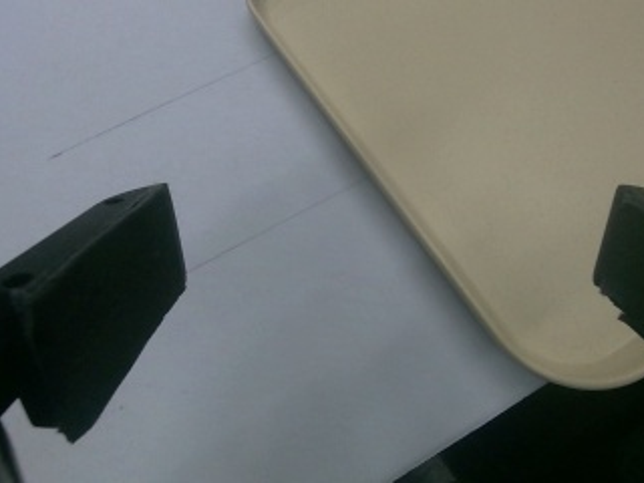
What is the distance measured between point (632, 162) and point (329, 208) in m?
0.131

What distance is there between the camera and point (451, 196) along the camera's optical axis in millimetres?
179

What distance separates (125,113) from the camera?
0.221 metres

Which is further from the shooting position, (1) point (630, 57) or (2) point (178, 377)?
(1) point (630, 57)

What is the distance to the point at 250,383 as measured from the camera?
0.160 metres

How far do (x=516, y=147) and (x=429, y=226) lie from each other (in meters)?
0.055

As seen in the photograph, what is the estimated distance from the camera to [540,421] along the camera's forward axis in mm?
140

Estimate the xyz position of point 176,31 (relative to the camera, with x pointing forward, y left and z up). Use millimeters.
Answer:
(241, 78, 113)

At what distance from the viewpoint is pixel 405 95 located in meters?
0.203

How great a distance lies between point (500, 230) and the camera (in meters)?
0.170

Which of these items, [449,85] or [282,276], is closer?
[282,276]

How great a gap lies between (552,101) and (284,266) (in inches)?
5.59

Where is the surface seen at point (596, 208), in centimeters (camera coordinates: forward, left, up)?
(16.9, -11.2, 1.4)

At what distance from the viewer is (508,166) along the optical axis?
7.14 inches

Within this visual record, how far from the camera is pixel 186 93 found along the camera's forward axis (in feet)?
0.726

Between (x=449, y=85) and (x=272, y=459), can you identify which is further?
(x=449, y=85)

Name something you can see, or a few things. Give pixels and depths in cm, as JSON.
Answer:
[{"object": "beige tray", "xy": [558, 151], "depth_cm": 18.1}]

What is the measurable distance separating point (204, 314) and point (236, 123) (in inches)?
3.61
